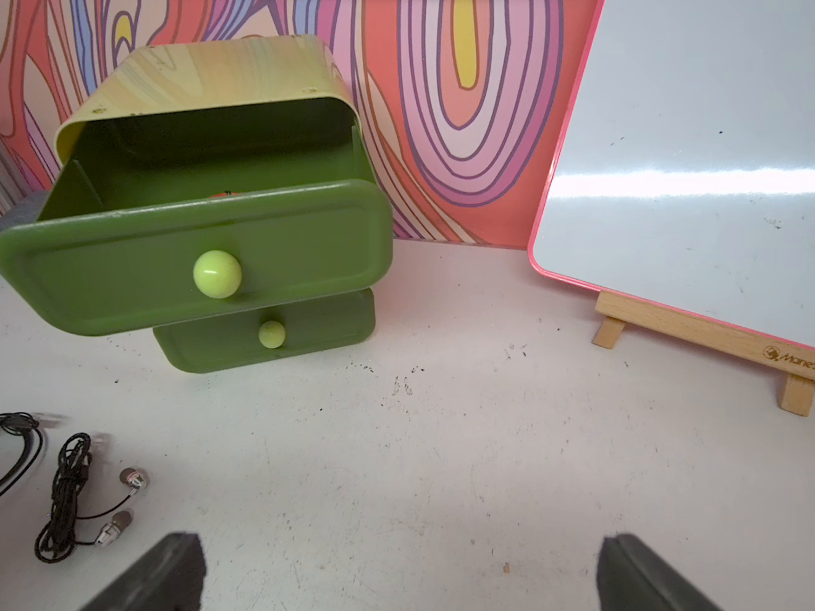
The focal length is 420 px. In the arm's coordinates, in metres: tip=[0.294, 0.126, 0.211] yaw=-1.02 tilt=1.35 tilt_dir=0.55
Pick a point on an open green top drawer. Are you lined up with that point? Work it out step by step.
Open green top drawer: at (193, 260)
Going straight down, the gripper lands: below the image
Offset right in the image: about -0.122 m
Offset up in the image: about 0.159 m
Image right, in the arm's axes = (cos(yaw), sin(yaw)) = (cos(-1.02), sin(-1.02)) = (0.523, -0.852)
Image up, in the arm's axes = (-sin(yaw), cos(yaw)) = (0.852, 0.523)
Move = offset right * image right + offset up * image up = -0.122 * (0.523, -0.852) + 0.159 * (0.852, 0.523) = (0.072, 0.187) m
Goal = tip + move = (0.294, 0.126) + (0.072, 0.187) = (0.366, 0.313) m
Distance to move = sqrt(0.072^2 + 0.187^2) = 0.200 m
Lined up (within 0.02 m)? 0.200 >= 0.02, so no
